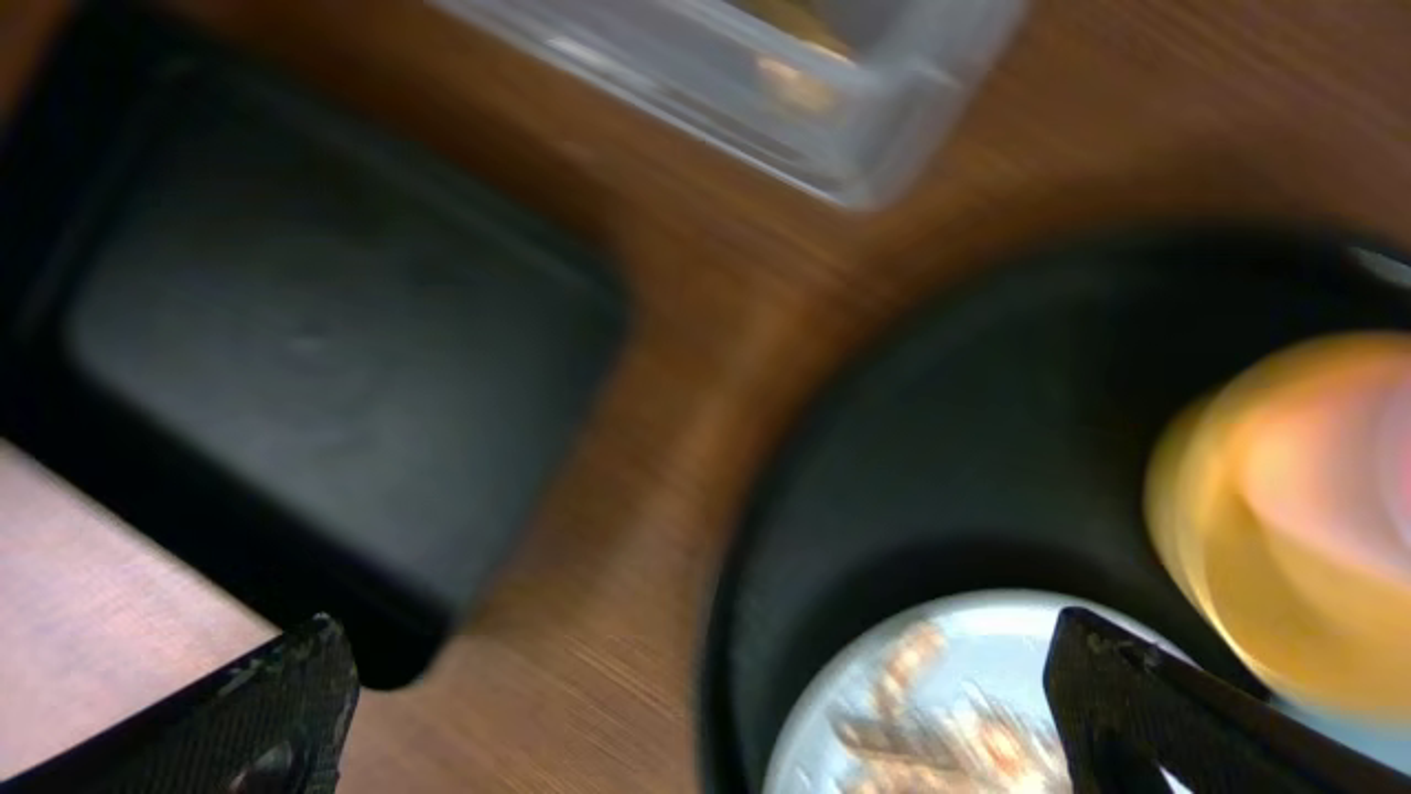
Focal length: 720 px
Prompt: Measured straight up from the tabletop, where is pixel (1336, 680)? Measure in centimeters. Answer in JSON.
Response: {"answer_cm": 4.5}

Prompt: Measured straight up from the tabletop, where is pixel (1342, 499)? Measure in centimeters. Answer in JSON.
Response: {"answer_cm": 7.0}

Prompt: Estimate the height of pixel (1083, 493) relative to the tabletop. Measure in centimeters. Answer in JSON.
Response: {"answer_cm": 0.0}

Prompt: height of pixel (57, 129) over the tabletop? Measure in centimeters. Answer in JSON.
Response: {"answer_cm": 2.3}

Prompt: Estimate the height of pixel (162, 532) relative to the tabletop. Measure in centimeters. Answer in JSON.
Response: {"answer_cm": 2.8}

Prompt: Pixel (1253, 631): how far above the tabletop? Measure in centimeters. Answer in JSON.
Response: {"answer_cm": 4.3}

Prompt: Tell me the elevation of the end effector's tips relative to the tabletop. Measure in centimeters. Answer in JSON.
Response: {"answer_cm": 20.4}

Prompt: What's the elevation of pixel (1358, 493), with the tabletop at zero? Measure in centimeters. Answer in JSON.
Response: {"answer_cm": 7.7}

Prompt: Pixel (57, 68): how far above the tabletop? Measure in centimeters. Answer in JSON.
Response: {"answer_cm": 3.2}

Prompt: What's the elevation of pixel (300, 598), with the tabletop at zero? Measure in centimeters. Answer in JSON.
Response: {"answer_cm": 1.6}

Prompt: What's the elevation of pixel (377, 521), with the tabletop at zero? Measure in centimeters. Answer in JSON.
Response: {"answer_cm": 0.0}

